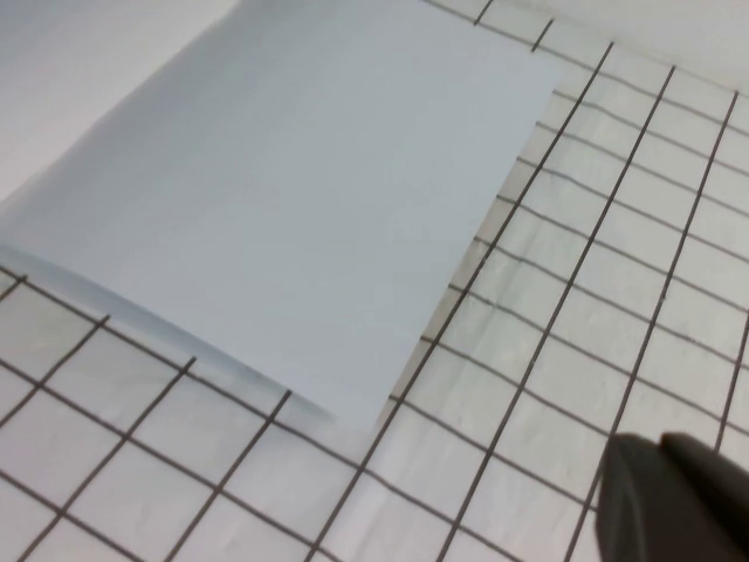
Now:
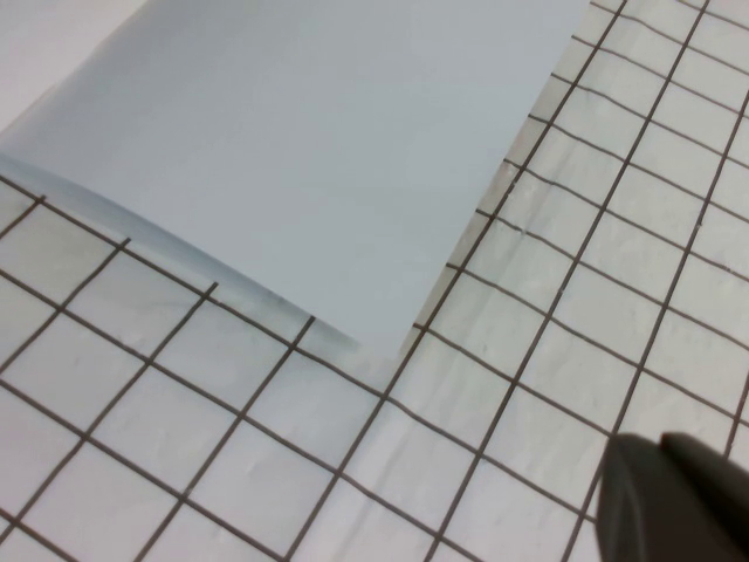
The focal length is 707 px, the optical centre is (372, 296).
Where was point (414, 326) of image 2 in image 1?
[390, 397]
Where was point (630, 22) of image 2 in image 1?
[591, 110]
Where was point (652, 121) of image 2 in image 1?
[614, 200]
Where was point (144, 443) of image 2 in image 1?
[119, 519]
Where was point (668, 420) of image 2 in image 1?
hidden
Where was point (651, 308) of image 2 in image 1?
[620, 378]
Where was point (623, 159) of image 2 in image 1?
[587, 237]
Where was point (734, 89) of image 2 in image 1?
[692, 170]
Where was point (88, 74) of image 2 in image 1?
[76, 159]
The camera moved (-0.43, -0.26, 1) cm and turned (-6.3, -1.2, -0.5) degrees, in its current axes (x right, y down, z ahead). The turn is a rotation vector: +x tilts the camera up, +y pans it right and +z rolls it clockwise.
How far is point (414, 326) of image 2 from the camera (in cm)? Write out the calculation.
In image 1: (390, 397)
Lens distortion: small
Without the rotation = (390, 397) rotated by (6.3, 1.2, 0.5) degrees = (404, 319)
Shift in x = 404 - 414 = -10 px
Pixels from centre = 404 - 372 = 32 px
Depth = (focal length * move right - pixels from centre * move ahead) / shift = (707 * (-0.43) - 32 * 1) / (-10) = (-304.01 - 32) / (-10) = -336.01 / (-10) = 33.6 cm
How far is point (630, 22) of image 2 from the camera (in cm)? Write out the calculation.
In image 1: (591, 110)
Lens distortion: small
Without the rotation = (591, 110) rotated by (6.3, 1.2, 0.5) degrees = (618, 25)
Shift in x = 618 - 630 = -12 px
Pixels from centre = 618 - 372 = 246 px
Depth = (focal length * move right - pixels from centre * move ahead) / shift = (707 * (-0.43) - 246 * 1) / (-12) = (-304.01 - 246) / (-12) = -550.01 / (-12) = 45.8 cm
